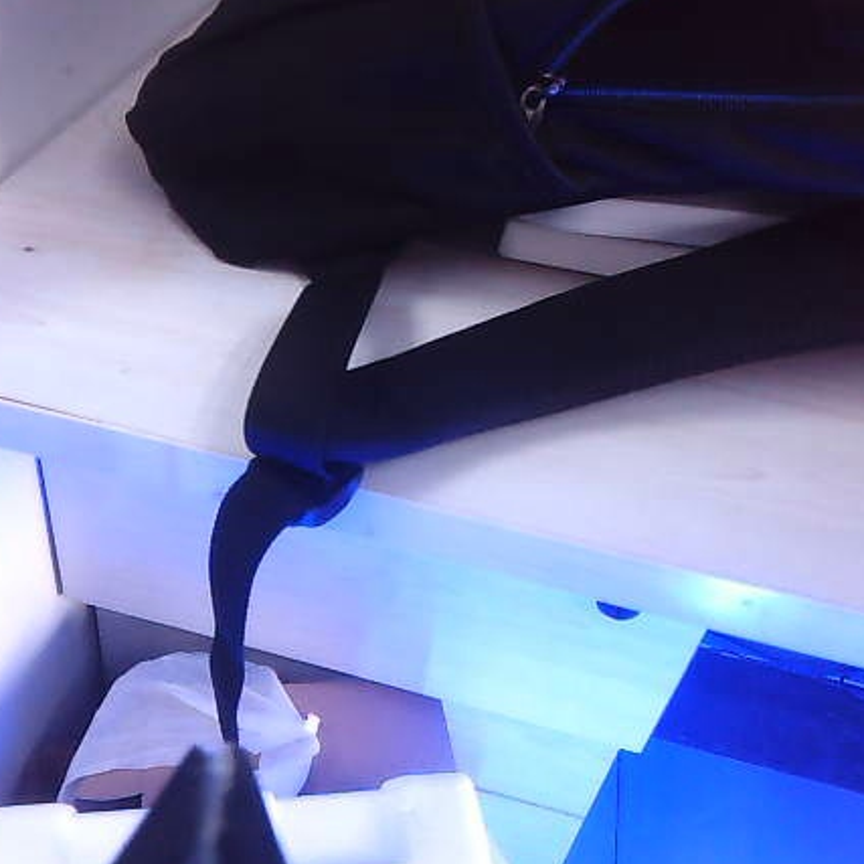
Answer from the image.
<question>how far forward must the claw go to be level with the backpack @ 403,79</question>
<answer>The gripper's remaining advance to be level with the backpack @ 403,79 is 27.8 centimeters.</answer>
<question>If the gripper were to line up with the backpack @ 403,79, would it shift left or right?</question>
<answer>For alignment with the backpack @ 403,79, the direction of travel is right.</answer>
